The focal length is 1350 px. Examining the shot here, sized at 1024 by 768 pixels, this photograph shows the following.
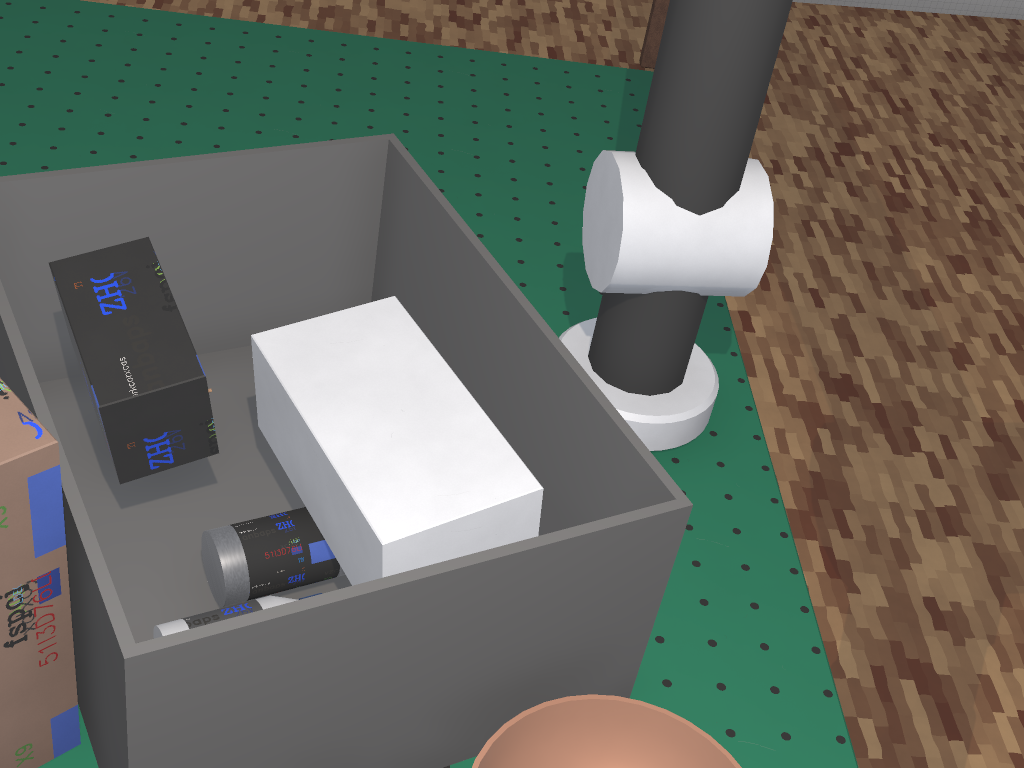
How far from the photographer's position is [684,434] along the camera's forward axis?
39.67 inches

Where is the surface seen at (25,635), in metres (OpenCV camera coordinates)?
(-0.238, 0.123, 0.661)

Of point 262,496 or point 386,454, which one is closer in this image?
point 386,454

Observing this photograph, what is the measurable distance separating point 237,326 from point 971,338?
197.8cm

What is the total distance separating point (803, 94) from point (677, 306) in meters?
2.61

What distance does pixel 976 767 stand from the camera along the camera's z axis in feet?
6.00

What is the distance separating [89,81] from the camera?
1.31 metres

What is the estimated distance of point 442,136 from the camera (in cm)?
133.3

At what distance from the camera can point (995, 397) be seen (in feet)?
8.23

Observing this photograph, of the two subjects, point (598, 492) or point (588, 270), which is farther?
point (588, 270)

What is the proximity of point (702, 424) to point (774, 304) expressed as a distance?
1.67m

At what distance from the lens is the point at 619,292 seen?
945 mm

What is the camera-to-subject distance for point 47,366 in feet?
3.13

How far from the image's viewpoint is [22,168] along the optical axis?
117.5 centimetres

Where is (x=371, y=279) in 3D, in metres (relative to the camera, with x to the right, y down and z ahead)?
(-0.108, -0.081, 1.044)

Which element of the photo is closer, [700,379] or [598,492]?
[598,492]

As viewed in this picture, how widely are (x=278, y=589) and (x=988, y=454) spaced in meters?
1.83
